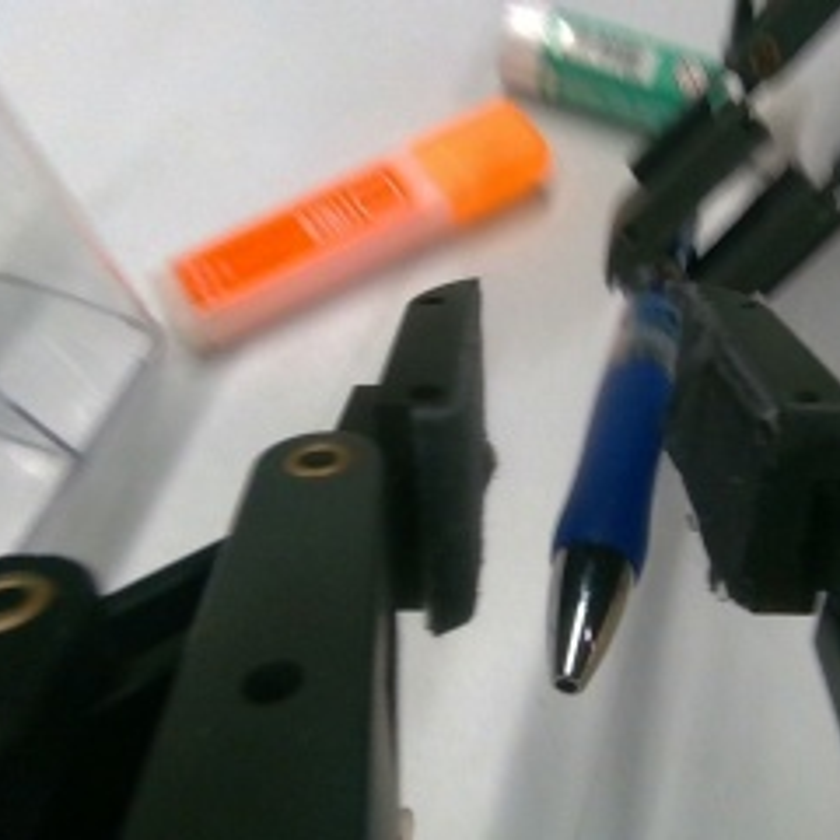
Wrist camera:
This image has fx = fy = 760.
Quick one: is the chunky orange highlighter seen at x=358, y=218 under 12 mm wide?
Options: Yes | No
No
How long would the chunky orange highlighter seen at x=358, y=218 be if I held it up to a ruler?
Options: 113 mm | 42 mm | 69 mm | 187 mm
113 mm
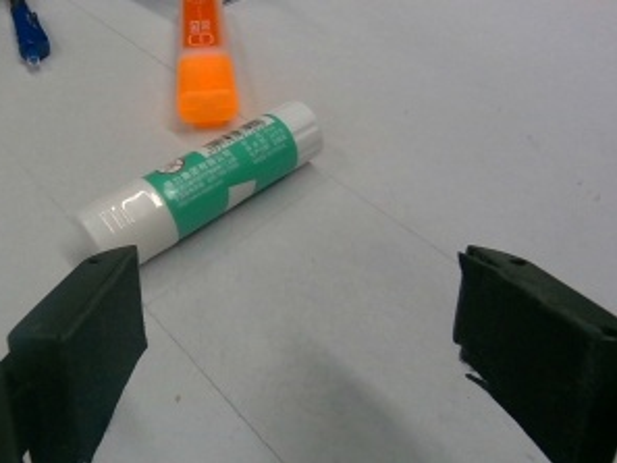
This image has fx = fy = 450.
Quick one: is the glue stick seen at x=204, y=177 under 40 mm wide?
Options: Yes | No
Yes
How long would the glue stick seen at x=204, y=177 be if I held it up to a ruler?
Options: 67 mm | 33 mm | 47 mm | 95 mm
95 mm
